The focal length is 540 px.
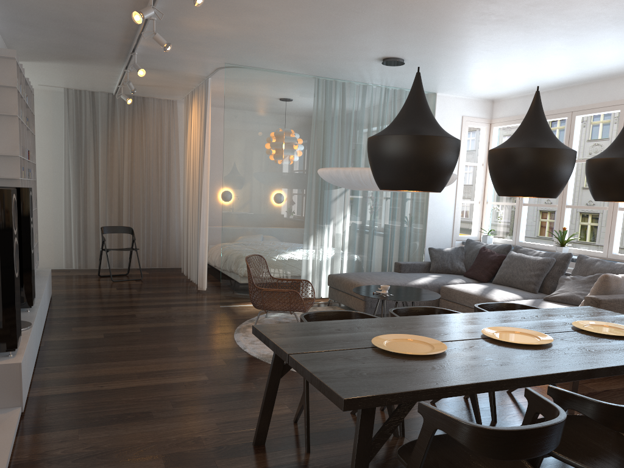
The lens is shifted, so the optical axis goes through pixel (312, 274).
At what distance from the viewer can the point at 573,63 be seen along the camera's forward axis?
5.37 m

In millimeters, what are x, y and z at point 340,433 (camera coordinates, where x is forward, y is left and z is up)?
(3156, -170, -931)

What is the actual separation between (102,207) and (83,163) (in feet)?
2.34

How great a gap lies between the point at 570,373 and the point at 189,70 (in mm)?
5735

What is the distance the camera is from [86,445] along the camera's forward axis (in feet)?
9.44

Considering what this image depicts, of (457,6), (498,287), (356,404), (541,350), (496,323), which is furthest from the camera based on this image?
(498,287)

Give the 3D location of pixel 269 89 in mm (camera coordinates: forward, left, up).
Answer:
(6279, 494, 2152)

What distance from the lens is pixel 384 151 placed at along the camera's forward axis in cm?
229

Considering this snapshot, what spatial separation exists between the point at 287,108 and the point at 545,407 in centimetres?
519

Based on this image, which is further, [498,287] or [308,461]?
[498,287]

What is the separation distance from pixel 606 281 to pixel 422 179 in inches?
119

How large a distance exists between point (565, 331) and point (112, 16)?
14.0 feet

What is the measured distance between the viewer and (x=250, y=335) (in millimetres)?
5184

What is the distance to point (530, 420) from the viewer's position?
6.77ft

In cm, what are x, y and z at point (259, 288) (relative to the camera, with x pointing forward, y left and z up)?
(530, 52, -14)

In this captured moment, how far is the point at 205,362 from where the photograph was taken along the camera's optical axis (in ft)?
14.3

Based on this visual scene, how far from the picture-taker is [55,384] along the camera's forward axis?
3728 mm

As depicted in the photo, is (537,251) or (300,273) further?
(300,273)

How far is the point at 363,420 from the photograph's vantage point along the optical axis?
2.00 meters

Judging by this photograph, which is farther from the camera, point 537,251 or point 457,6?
point 537,251

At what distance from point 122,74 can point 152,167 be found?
213 cm

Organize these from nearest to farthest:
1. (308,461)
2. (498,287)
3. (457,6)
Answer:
(308,461)
(457,6)
(498,287)

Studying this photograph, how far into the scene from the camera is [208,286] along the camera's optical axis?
7.75 metres
